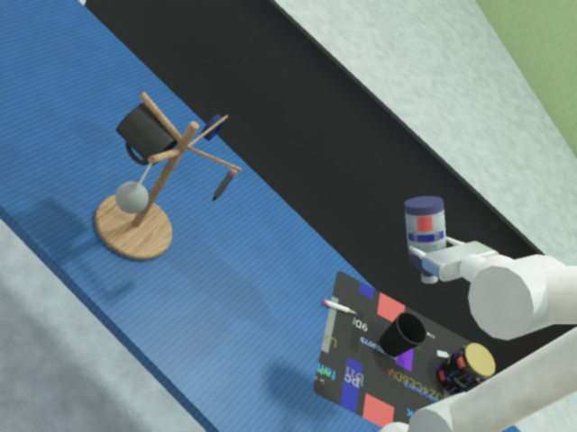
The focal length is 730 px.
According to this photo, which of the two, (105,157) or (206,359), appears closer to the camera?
(206,359)

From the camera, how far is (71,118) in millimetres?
1573

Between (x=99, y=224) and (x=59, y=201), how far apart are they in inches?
3.59

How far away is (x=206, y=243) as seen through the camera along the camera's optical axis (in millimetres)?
1548

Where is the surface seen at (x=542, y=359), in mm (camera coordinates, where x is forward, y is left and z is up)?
(1144, -398, -225)

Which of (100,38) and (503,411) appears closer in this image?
(503,411)

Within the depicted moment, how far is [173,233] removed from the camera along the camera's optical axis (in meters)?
1.520

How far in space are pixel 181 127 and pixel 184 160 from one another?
0.348 ft

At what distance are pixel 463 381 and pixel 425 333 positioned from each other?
133 mm

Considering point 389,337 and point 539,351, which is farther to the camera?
point 389,337

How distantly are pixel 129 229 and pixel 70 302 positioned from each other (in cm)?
84.9

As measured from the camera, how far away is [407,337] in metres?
1.633

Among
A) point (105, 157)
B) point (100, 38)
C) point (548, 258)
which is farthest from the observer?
point (100, 38)

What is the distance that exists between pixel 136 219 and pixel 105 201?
7.8 cm

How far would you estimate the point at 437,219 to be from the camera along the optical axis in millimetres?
1299

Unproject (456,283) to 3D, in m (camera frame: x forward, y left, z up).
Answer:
(2.001, -0.461, -0.184)

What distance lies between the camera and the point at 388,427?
144.5 cm

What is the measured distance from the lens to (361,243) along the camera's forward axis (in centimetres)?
211.4

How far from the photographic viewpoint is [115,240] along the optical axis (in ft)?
4.653

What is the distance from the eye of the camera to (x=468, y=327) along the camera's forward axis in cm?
204.3

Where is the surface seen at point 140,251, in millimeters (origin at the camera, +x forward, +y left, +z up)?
(1432, 291, -70)

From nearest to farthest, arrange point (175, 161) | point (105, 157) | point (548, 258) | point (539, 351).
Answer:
1. point (548, 258)
2. point (539, 351)
3. point (175, 161)
4. point (105, 157)

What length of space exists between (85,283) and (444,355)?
0.842m
